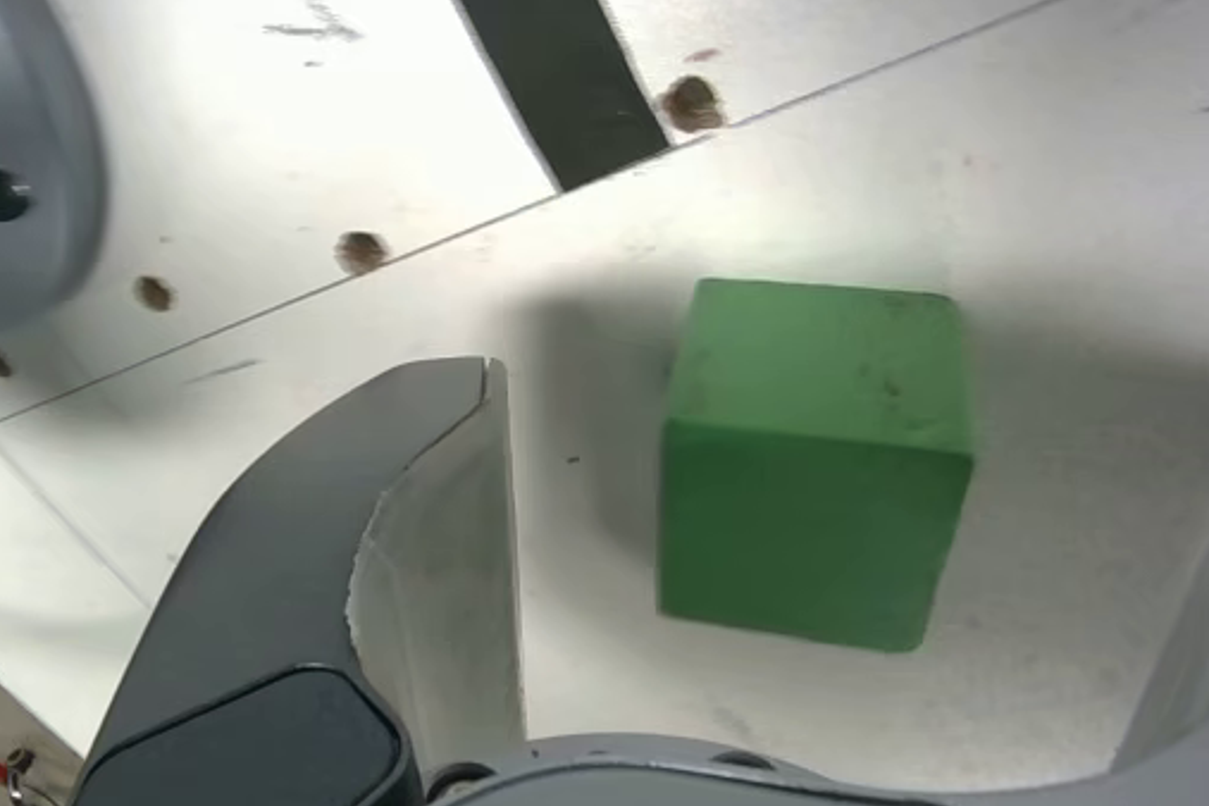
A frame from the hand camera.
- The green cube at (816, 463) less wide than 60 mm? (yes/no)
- yes
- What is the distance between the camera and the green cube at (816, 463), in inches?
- The depth is 4.8 in.
